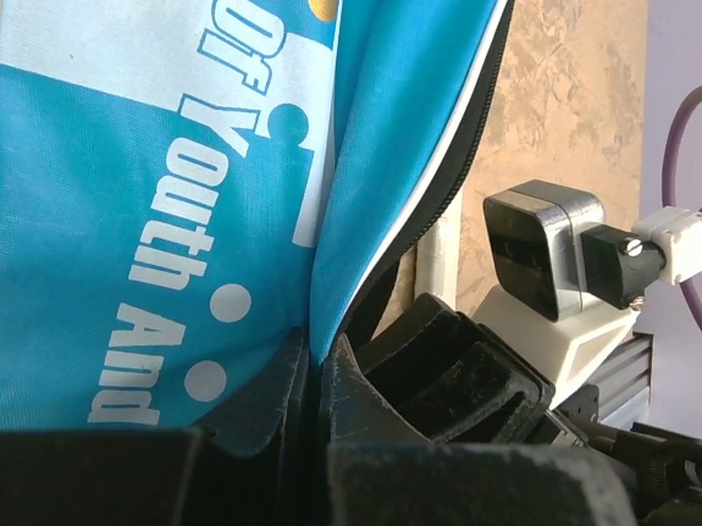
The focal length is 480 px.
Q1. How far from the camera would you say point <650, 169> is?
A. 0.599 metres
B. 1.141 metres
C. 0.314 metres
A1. A.

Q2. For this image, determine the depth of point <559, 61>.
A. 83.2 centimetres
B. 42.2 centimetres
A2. B.

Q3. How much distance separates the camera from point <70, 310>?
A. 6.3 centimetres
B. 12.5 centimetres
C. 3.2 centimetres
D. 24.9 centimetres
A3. B.

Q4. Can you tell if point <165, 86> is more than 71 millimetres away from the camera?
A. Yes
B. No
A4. A.

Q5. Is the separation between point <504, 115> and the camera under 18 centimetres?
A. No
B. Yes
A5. A.

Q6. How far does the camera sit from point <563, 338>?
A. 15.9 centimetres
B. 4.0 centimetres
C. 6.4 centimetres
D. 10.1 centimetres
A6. A.

